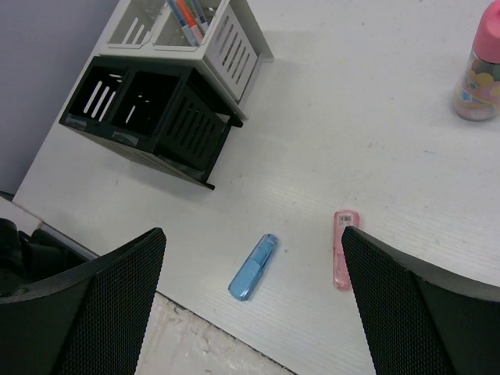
<question>From the middle of the image, which direction, right or left, should a sideways sweep go so that it meets the organiser at [133, 111] on its way to the border?</question>
<answer>Left</answer>
<question>When the gripper slides sideways to push the pink-capped bottle at [476, 98], which side of the gripper trails, left or right, from the camera's view?</question>
<answer>Left</answer>
